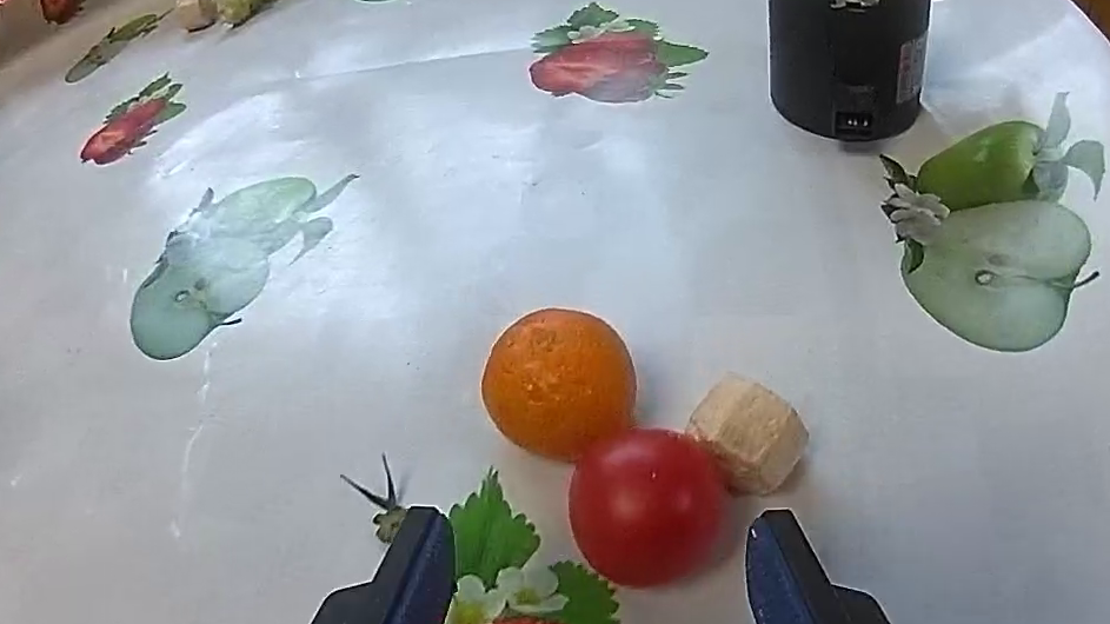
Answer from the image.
i wonder if the red tomato at (644, 492) is wider than 0.02 metres
Write 1 for yes and 0 for no.
=> 1
farther from camera: the red tomato at (644, 492) or the orange at (559, 374)? Use a full sentence.
=> Comparing the red tomato at (644, 492) with the orange at (559, 374), the object at greater depth is the orange.
distance from the red tomato at (644, 492) to the orange at (559, 374), in m? Use a full sentence.
=> The real-world distance between the red tomato at (644, 492) and the orange at (559, 374) is approximately 0.035 metres.
How far from the camera would you say the tan wafer block at (742, 423) is, in m? Use a full sentence.
=> As far as I can tell, the tan wafer block at (742, 423) is 0.148 metres from the camera.
